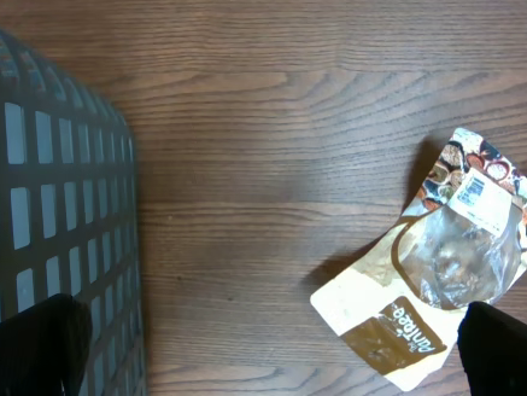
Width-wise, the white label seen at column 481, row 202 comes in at 1.9 inches.
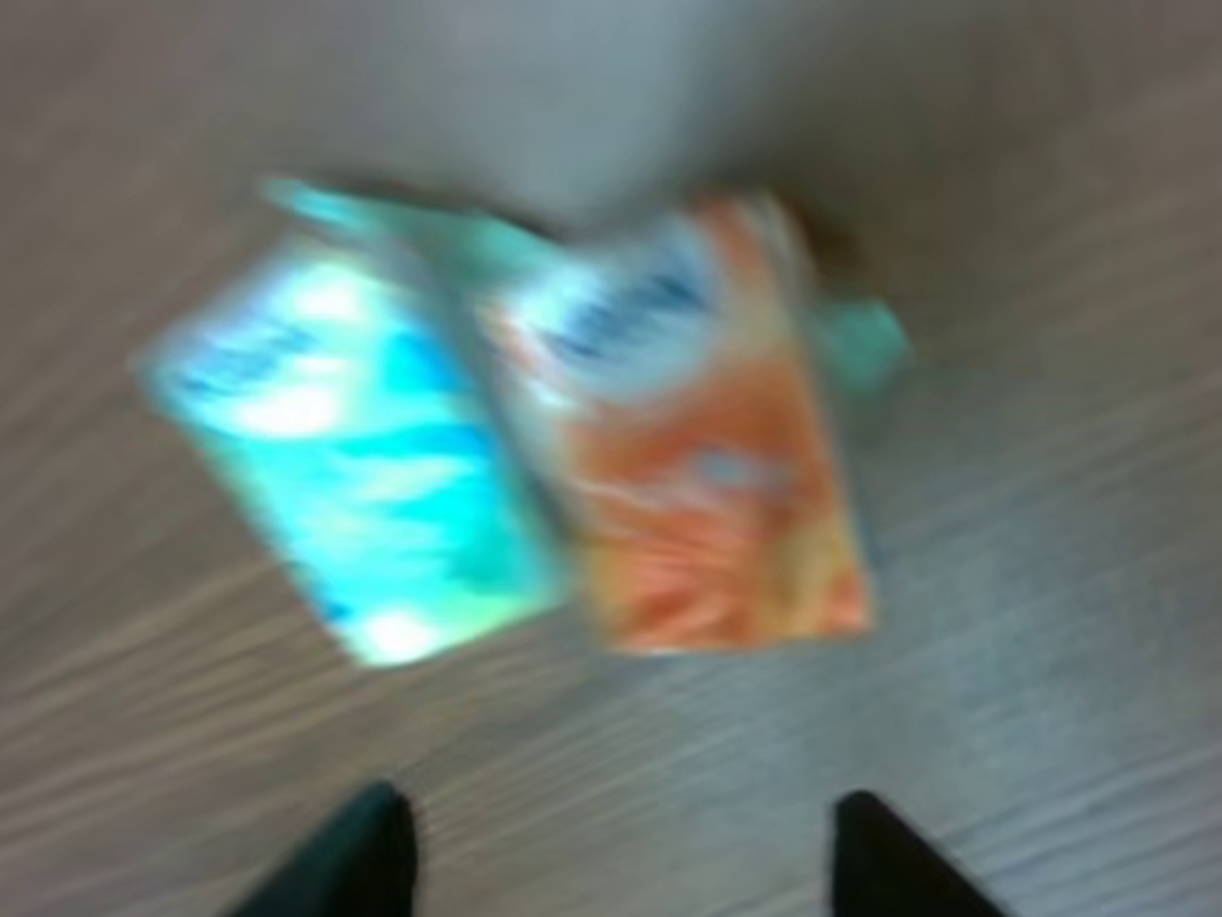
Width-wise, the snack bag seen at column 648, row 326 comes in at 1.9 inches.
